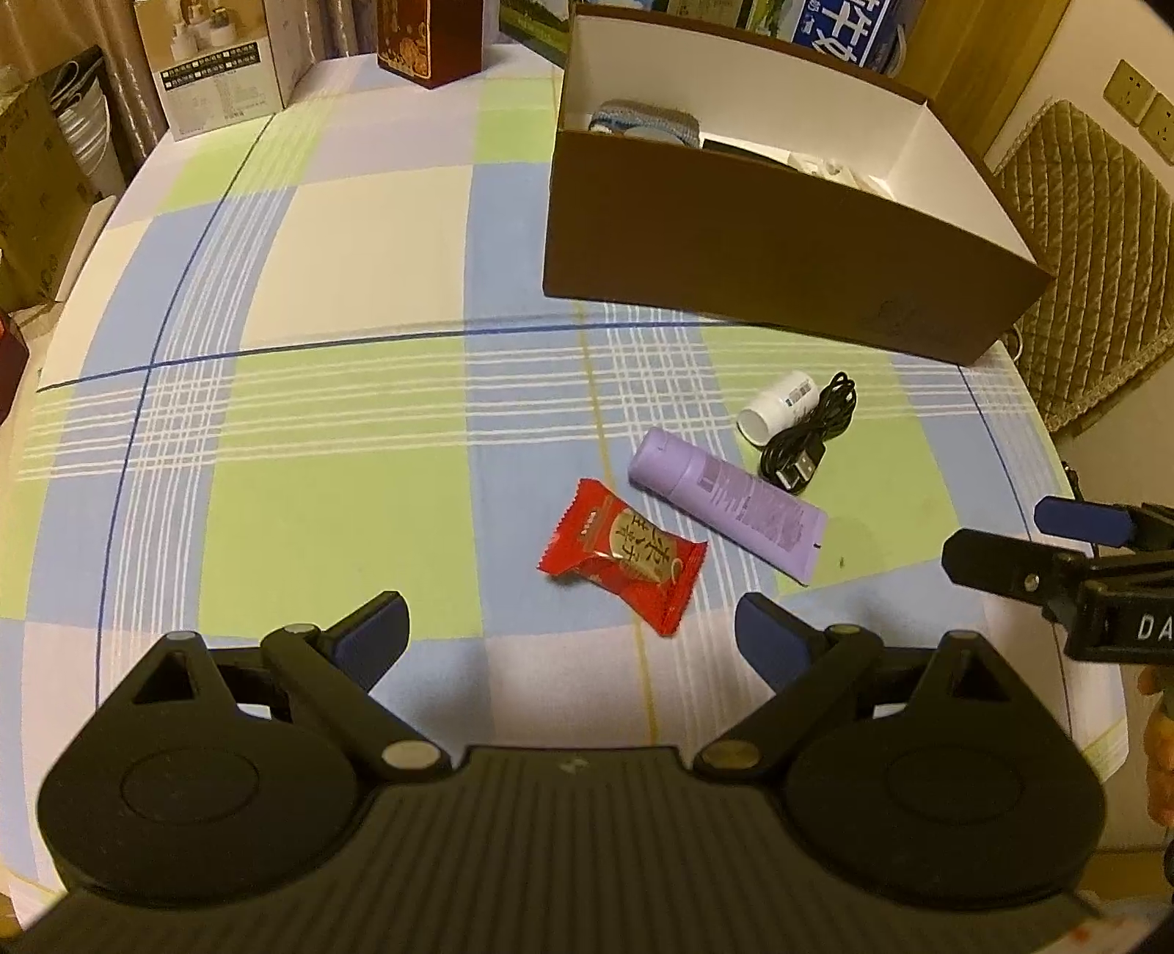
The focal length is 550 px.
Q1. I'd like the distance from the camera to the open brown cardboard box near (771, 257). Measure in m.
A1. 0.28

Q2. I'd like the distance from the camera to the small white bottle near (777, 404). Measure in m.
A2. 0.28

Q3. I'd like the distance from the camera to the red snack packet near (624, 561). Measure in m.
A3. 0.23

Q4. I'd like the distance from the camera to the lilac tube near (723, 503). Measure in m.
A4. 0.25

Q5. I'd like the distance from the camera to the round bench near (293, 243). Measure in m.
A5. 0.33

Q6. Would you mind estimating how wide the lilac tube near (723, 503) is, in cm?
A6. 3

